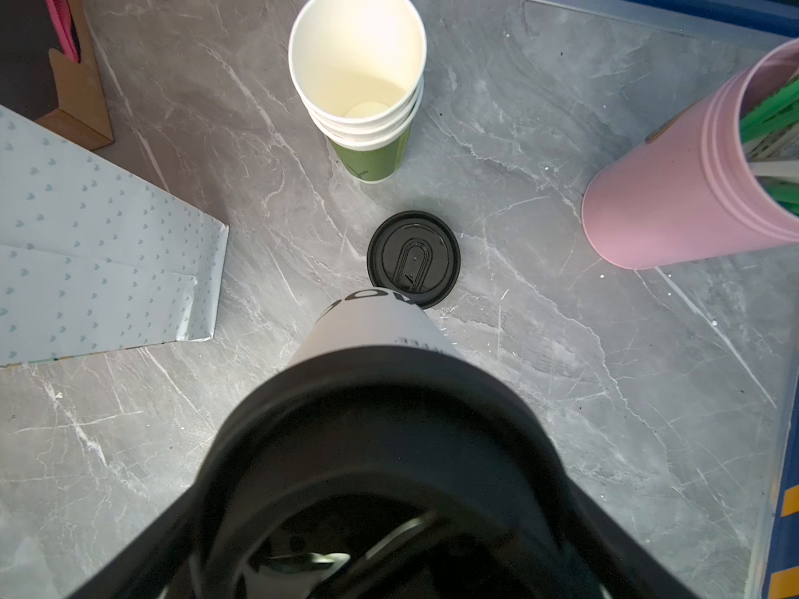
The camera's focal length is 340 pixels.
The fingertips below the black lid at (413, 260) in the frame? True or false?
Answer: True.
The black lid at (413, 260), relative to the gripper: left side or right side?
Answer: Right.
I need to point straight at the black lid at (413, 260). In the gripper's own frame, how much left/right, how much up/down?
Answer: 0.024 m right, 0.027 m down.
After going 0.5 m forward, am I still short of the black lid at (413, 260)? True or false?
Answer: False.
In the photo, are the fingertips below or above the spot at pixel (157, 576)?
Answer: Above.
